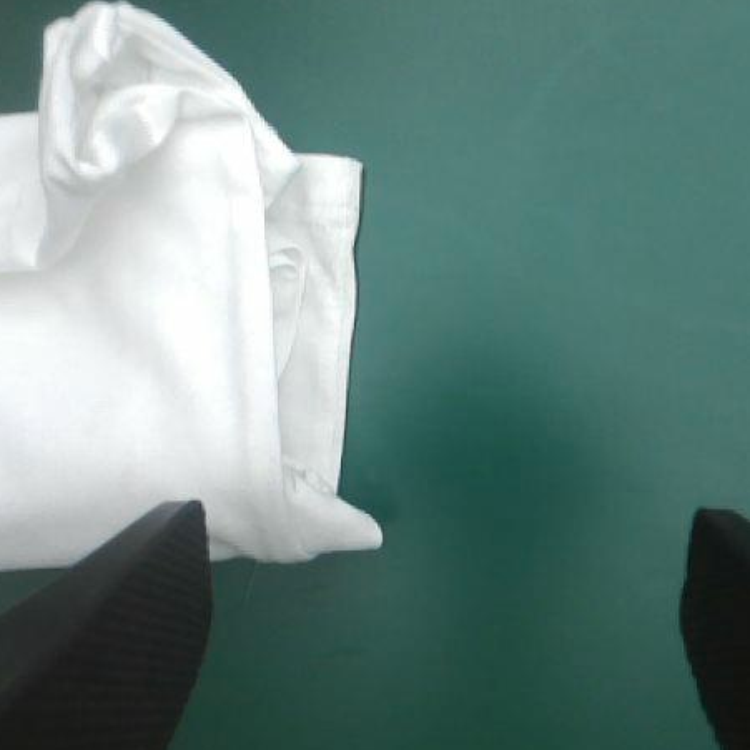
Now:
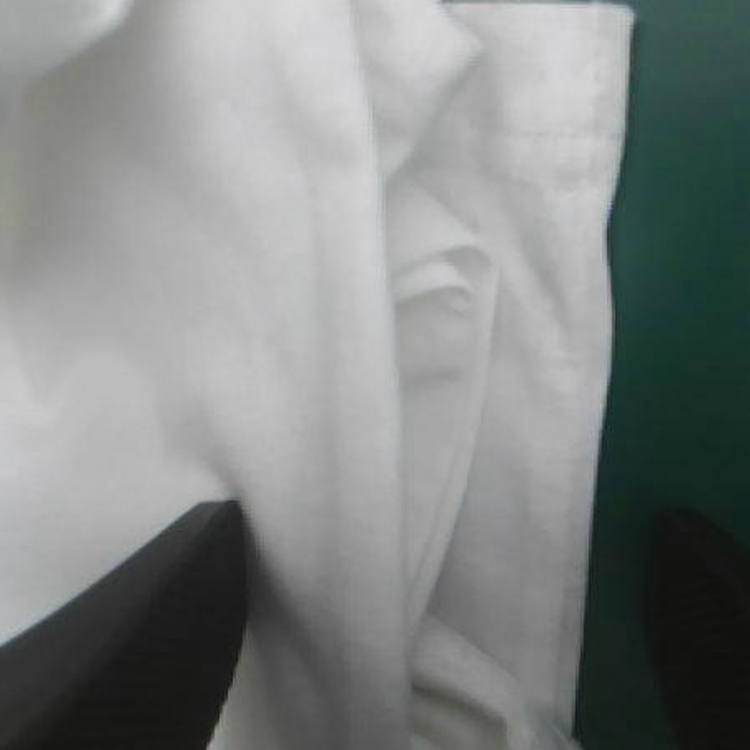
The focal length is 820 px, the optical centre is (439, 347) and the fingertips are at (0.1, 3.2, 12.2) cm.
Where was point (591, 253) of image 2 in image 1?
[346, 255]
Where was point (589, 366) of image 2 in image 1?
[346, 308]
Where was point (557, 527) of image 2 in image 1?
[331, 388]
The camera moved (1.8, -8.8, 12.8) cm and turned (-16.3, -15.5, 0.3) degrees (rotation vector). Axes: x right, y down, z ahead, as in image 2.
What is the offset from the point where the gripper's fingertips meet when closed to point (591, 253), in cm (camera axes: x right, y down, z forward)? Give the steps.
Match in image 1: (346, 255)
Lens distortion: small
Without the rotation = (346, 255) rotated by (16.3, 15.5, -0.3) degrees = (571, 1)
Parallax in y = 1 − 253 = -252 px
Pixels from centre = 1 − 347 = -346 px
Depth = (focal length × move down − pixels from centre × move ahead) / parallax = (820 × (-8.8) − (-346) × 12.8) / (-252) = (-7216 − (-4428.8)) / (-252) = -2787.2 / (-252) = 11.1 cm
Right of the camera = (x − centre x) × depth / focal length = (591 − 439) × 11.1 / 820 = 2.1 cm
Down from the camera = (y − centre y) × depth / focal length = (253 − 347) × 11.1 / 820 = -1.3 cm
Offset = (right, down, depth) − fingertips = (2.1, -1.3, 11.1) − (0.1, 3.2, 12.2) = (2.0, -4.5, -1.1) cm
If I closed now, would that point be between the fingertips? no
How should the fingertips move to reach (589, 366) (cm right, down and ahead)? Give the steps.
Match in image 1: (346, 308)
Lens distortion: small
Without the rotation = (346, 308) rotated by (16.3, 15.5, -0.3) degrees = (571, 62)
Parallax in y = 62 − 366 = -304 px
Pixels from centre = 62 − 347 = -285 px
Depth = (focal length × move down − pixels from centre × move ahead) / parallax = (820 × (-8.8) − (-285) × 12.8) / (-304) = (-7216 − (-3648)) / (-304) = -3568 / (-304) = 11.7 cm
Right of the camera = (x − centre x) × depth / focal length = (589 − 439) × 11.7 / 820 = 2.1 cm
Down from the camera = (y − centre y) × depth / focal length = (366 − 347) × 11.7 / 820 = 0.3 cm
Offset = (right, down, depth) − fingertips = (2.1, 0.3, 11.7) − (0.1, 3.2, 12.2) = (2.0, -2.9, -0.5) cm
If I closed now, would that point be between the fingertips? no
